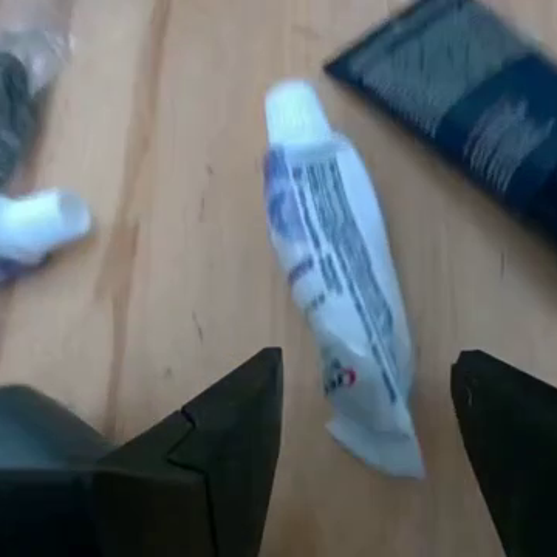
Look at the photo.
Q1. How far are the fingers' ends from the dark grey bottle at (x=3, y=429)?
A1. approximately 7.8 cm

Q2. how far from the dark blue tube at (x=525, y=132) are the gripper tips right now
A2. approximately 5.8 cm

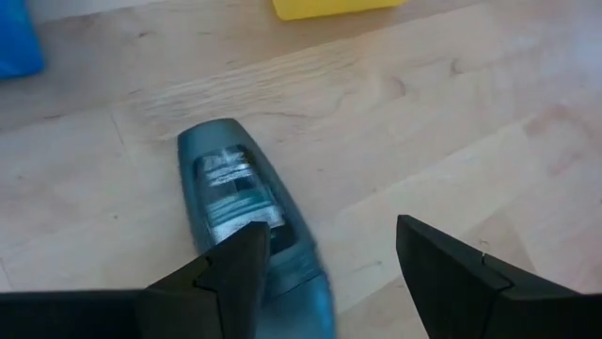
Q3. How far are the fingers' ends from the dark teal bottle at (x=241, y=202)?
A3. approximately 3.7 cm

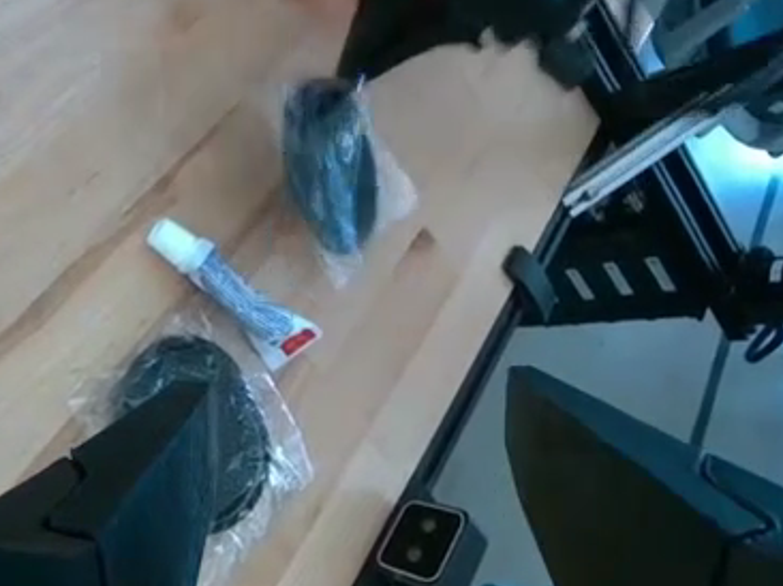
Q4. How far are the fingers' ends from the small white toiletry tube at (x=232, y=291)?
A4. approximately 23.3 cm

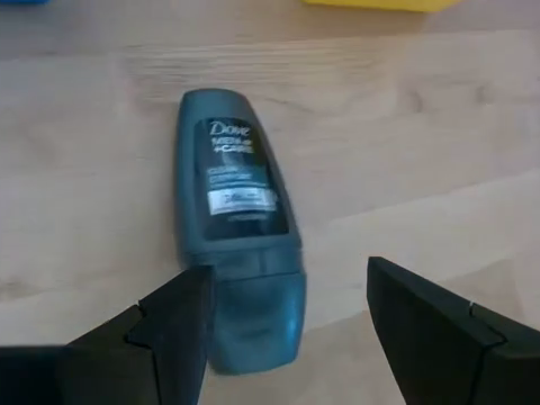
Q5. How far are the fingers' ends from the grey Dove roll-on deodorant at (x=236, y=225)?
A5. approximately 2.7 cm

